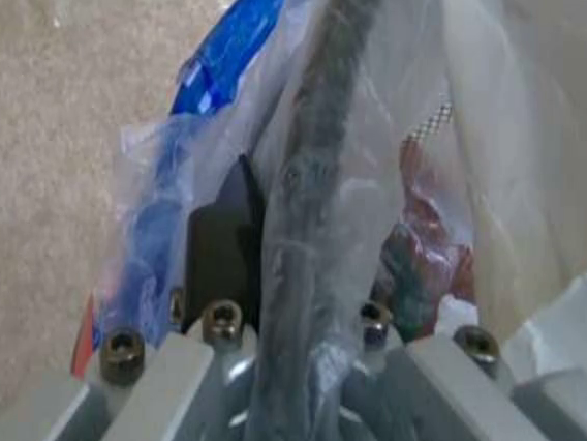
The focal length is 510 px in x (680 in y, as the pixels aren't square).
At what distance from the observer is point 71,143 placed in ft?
1.743

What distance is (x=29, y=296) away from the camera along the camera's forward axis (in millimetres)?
467

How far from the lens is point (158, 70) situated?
24.64 inches

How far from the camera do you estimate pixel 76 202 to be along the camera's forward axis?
0.519 m

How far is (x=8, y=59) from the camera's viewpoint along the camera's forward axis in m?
0.508

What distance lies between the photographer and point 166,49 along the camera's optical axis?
64.2 cm

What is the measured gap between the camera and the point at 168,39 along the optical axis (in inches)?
25.50

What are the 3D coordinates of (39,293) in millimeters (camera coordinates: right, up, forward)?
(-251, -55, 473)

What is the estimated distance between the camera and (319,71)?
0.117 meters

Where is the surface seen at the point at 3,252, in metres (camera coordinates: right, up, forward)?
(-0.283, -0.024, 0.461)

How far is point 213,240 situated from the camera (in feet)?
0.381

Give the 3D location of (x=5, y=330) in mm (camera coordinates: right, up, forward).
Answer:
(-271, -79, 446)
